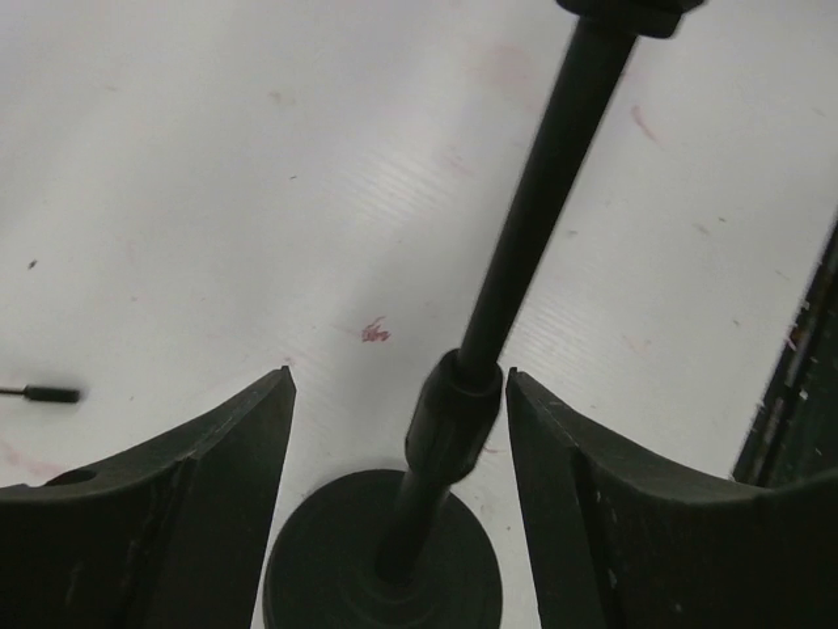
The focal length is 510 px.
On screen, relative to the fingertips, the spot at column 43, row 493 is lower.
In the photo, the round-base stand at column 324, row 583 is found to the left of the gripper.
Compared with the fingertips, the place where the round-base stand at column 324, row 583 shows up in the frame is lower.
